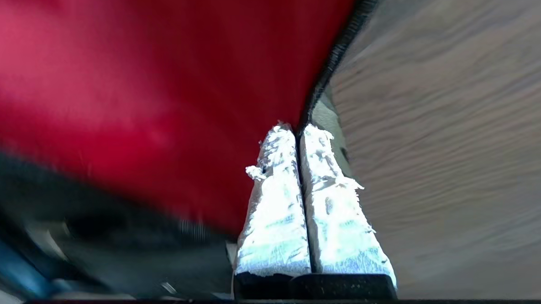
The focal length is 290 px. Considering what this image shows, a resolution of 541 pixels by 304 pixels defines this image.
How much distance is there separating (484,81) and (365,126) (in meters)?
0.116

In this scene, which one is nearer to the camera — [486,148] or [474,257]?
[486,148]

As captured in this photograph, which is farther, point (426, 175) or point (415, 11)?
point (426, 175)

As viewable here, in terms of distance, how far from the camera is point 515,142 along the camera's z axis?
31.5 cm

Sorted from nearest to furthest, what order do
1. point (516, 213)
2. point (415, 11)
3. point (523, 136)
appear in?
1. point (415, 11)
2. point (523, 136)
3. point (516, 213)

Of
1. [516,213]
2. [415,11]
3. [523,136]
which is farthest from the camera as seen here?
[516,213]

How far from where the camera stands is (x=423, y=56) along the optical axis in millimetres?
269

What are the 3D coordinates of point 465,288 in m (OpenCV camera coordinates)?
(0.334, 0.233, 0.500)

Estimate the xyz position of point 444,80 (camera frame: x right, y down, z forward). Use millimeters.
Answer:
(167, -68, 280)

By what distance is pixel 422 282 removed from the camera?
1.630 ft

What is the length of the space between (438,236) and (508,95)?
0.224m

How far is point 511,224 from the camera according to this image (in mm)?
397

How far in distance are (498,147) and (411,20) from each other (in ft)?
0.600

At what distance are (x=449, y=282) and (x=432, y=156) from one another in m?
0.292

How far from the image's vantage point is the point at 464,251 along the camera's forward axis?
1.440ft

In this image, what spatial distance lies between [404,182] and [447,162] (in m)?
0.053

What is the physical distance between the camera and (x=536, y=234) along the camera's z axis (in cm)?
40.6

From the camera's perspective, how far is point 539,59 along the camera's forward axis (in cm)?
26.2

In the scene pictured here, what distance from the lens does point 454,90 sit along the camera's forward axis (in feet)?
0.936

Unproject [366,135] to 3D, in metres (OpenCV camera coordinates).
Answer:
(0.106, -0.018, 0.326)

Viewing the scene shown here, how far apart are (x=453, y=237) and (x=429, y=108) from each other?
230mm

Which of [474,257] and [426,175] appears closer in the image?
[426,175]

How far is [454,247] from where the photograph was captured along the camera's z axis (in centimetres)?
43.4
